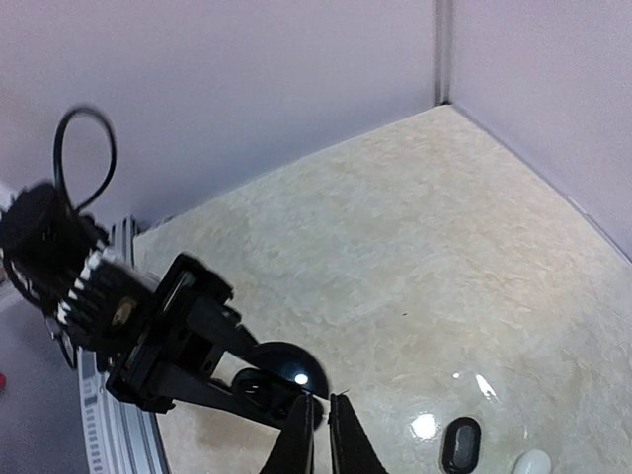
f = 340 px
**Question:** Looking at this photo, what's the depth of the surface at [269, 144]? Tell me briefly.
**Answer:** Estimated at 63.5 centimetres.

**Question:** Checking: how far is the surface at [35, 354] from the surface at [375, 268]? Tell me briefly.
**Answer:** Around 63.2 centimetres, point to point.

**Question:** What distance is there between the surface at [269, 144] and the surface at [122, 363]? Answer in a sentence.
**Answer:** That's roughly 53.5 centimetres.

**Question:** Please estimate how far the surface at [44, 369] lies from the surface at [564, 42]. Answer in a sentence.
**Answer:** My estimate is 99.2 centimetres.

**Question:** What's the z-distance of the surface at [35, 354] from the camera? Answer in a sentence.
**Answer:** It's 44.8 centimetres away.

